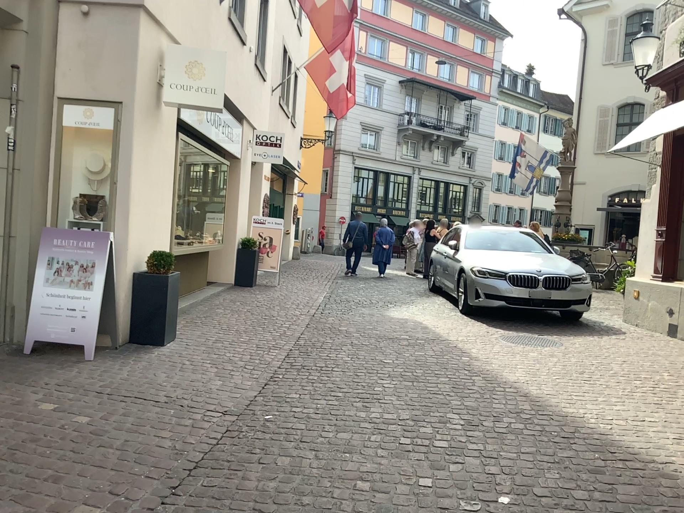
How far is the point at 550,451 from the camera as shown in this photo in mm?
3408

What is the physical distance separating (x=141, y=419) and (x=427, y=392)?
7.18 feet

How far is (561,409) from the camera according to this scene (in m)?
4.21

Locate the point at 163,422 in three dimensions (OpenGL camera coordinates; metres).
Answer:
(-1.13, -1.07, -3.69)

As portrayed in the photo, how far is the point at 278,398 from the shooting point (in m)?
4.34

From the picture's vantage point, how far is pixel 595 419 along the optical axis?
13.1 ft

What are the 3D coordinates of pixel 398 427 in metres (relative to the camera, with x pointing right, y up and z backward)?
(0.41, -1.14, -3.79)

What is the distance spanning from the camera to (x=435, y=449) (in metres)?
3.44

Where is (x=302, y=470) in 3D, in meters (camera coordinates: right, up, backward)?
(-0.19, -1.17, -3.11)

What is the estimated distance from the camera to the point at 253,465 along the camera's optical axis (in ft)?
10.4

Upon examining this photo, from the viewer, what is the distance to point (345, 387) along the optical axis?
4.67m

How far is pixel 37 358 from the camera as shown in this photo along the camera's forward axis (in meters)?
4.89

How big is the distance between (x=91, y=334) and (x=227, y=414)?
171 cm

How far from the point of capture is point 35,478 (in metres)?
2.83
